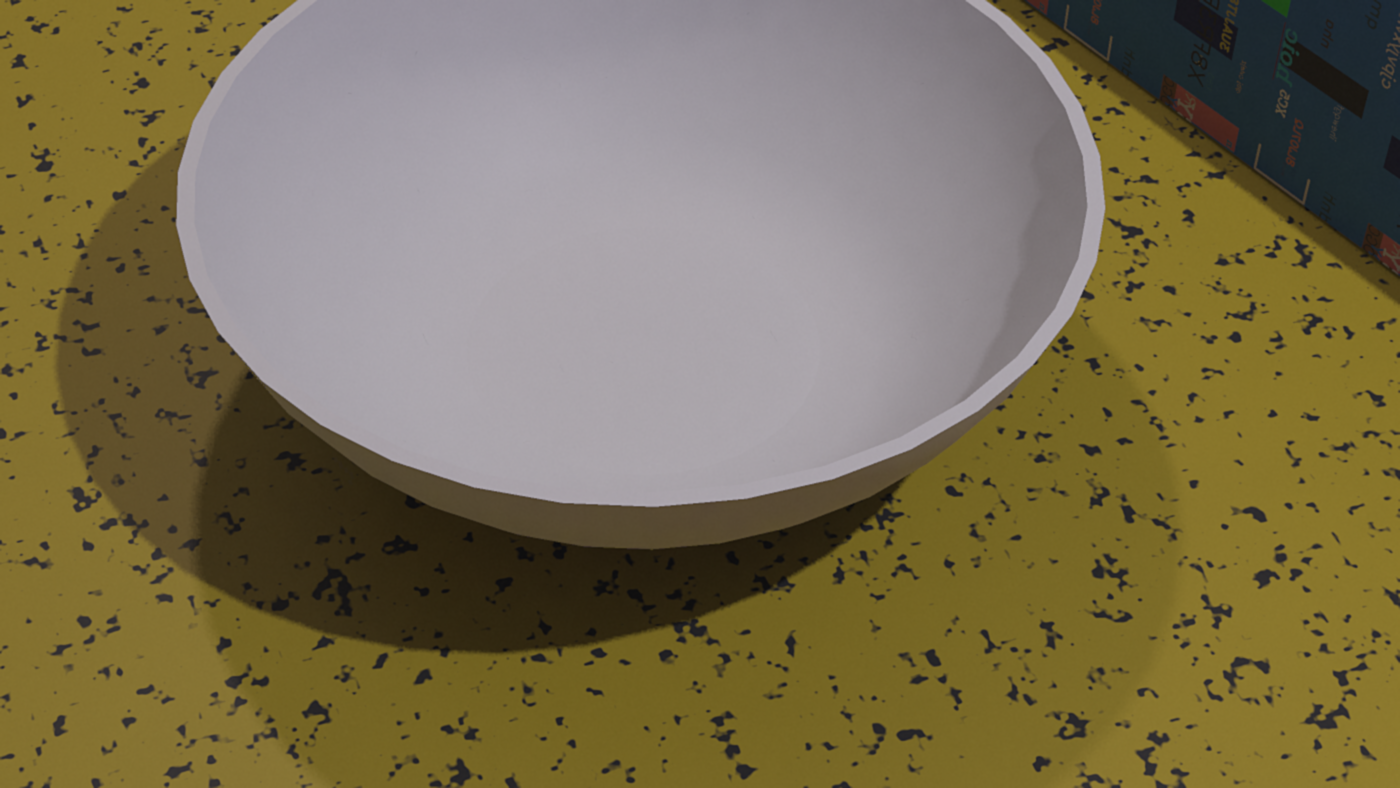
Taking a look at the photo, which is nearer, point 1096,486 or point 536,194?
point 1096,486

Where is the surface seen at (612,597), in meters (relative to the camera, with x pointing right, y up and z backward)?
(-0.015, -0.035, -0.429)

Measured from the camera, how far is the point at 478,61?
0.49 meters

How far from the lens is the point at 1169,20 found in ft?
1.68

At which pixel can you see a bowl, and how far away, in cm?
(640, 247), 48.7 cm

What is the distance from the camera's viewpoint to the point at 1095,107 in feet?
1.72

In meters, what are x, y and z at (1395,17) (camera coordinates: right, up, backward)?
(0.129, 0.070, -0.459)

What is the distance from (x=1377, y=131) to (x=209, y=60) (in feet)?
0.80

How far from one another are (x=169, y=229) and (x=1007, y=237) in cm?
16.7

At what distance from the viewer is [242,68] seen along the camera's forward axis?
0.45m

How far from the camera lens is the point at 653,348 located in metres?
0.47

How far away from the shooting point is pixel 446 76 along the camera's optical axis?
48.9 centimetres

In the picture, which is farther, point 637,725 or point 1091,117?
point 1091,117

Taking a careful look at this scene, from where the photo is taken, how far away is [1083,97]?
0.53 metres

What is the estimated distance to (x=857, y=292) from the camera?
0.48 metres

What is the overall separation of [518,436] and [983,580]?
0.288 feet

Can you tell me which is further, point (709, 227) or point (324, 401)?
point (709, 227)

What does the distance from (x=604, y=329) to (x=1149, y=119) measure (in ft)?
0.43
